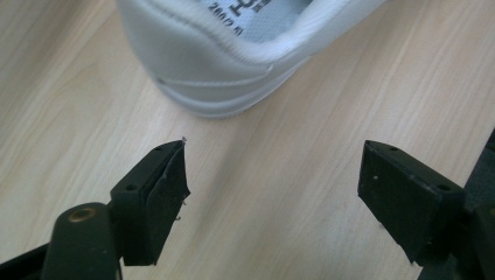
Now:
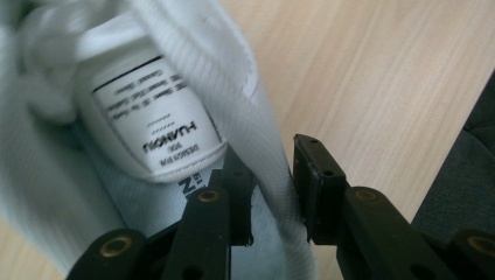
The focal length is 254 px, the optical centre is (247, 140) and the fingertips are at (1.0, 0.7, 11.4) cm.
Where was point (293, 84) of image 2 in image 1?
[345, 71]
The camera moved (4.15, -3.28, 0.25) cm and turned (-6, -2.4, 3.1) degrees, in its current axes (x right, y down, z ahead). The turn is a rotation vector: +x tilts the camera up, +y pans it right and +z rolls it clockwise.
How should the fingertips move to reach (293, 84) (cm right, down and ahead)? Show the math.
Same point in image 1: (345, 71)
Lens distortion: small
Without the rotation = (345, 71) rotated by (6, 2.4, -3.1) degrees = (356, 34)
Shift in x = 356 − 293 = 63 px
Pixels from centre = 356 − 247 = 109 px
Depth = (focal length × move right − pixels from centre × move ahead) ÷ shift = (254 × 4.15 − 109 × 0.25) ÷ 63 = (1054.1 − 27.25) ÷ 63 = 1026.85 ÷ 63 = 16.3 cm
Right of the camera = (x − centre x) × depth ÷ focal length = (293 − 247) × 16.3 ÷ 254 = 3.0 cm
Down from the camera = (y − centre y) × depth ÷ focal length = (84 − 140) × 16.3 ÷ 254 = -3.6 cm
Offset = (right, down, depth) − fingertips = (3.0, -3.6, 16.3) − (1.0, 0.7, 11.4) = (2.0, -4.3, 4.9) cm
Between the fingers? no
